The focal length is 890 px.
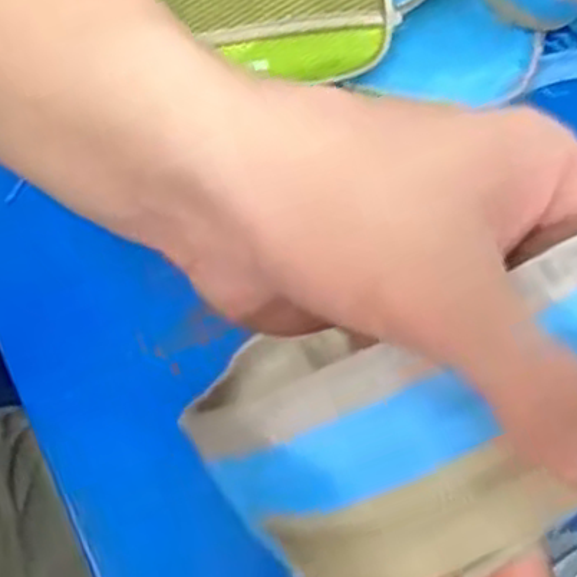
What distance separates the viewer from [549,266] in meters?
0.216

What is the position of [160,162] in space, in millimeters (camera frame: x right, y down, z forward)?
(-29, -29, 200)

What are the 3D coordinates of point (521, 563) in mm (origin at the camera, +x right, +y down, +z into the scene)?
(53, 62, 210)

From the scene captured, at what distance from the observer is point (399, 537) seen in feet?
0.686

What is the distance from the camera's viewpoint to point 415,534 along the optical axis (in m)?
0.207

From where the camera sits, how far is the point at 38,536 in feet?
1.607

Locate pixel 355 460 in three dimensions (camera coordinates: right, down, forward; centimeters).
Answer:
(1.5, 3.9, 20.6)

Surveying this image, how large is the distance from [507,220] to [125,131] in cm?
9.2

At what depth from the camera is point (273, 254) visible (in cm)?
20.2

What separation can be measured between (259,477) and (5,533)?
32.0 centimetres

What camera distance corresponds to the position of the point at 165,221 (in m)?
0.217

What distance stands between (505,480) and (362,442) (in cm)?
3.4

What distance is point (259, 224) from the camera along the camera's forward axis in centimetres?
19.8

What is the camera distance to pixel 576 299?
0.214 meters

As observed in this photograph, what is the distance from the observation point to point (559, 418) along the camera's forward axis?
0.195m

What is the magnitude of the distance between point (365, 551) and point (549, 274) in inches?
3.10
